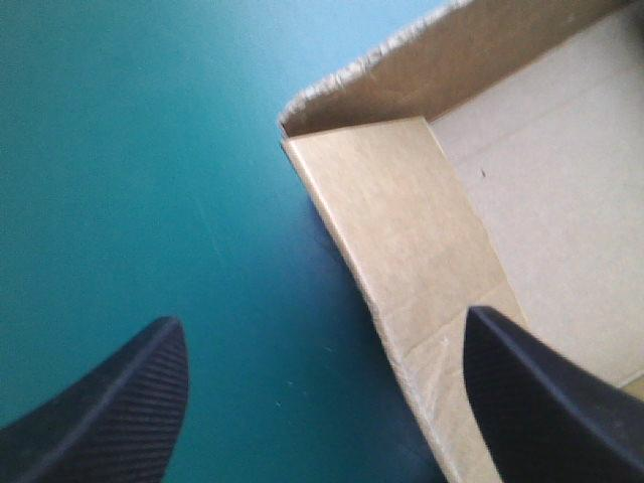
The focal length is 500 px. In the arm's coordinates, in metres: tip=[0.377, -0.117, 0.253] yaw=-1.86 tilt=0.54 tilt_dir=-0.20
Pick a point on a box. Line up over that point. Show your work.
Box: at (468, 161)
Going straight down, the gripper lands at: (339, 322)
Gap right in the picture ≈ 0.078 m
Gap up in the picture ≈ 0.090 m
Picture right, in the arm's axes = (cos(yaw), sin(yaw)) = (cos(-1.86), sin(-1.86)) = (-0.285, -0.958)
Picture up, in the arm's axes = (-sin(yaw), cos(yaw)) = (0.958, -0.285)
Move = gap right * picture right + gap up * picture up = 0.078 * (-0.285, -0.958) + 0.090 * (0.958, -0.285) = (0.064, -0.100) m
Target = tip + move = (0.377, -0.117) + (0.064, -0.100) = (0.441, -0.217) m
Length of the move = sqrt(0.064^2 + (-0.100)^2) = 0.119 m
Lined up to begin with (within 0.02 m)? 0.119 >= 0.02, so no
